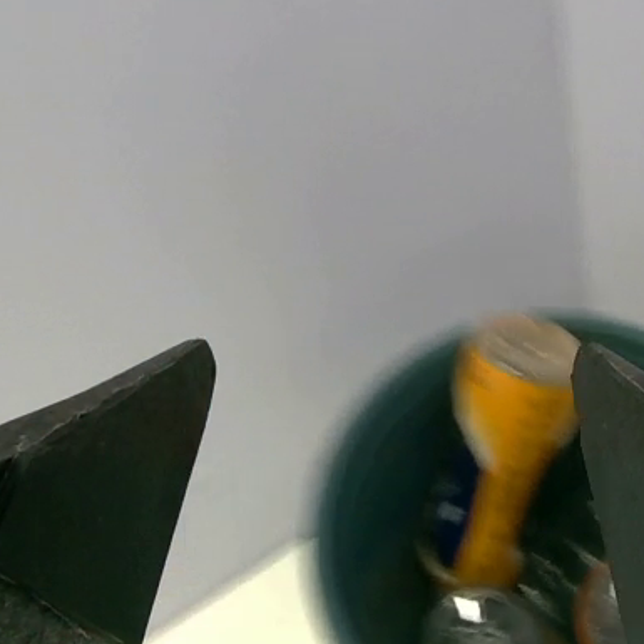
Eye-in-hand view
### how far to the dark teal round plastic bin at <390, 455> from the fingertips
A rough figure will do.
10 inches

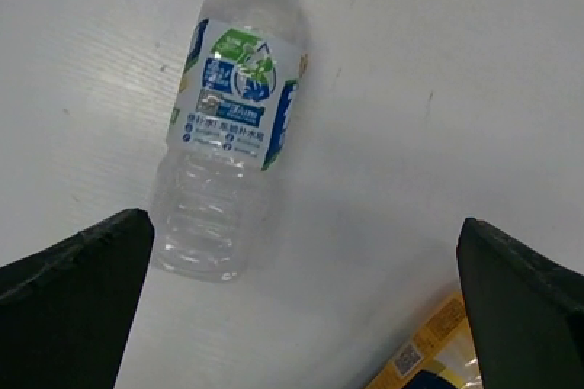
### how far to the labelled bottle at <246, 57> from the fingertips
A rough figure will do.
7 inches

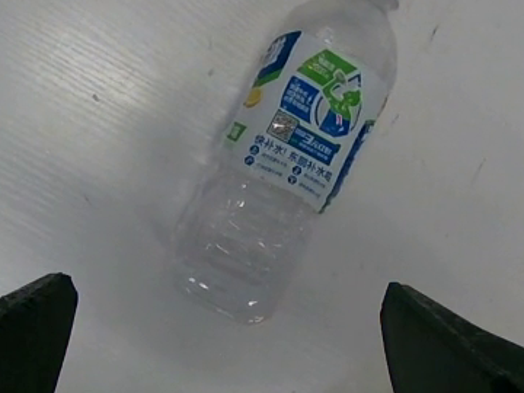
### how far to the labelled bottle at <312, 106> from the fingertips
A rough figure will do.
6 inches

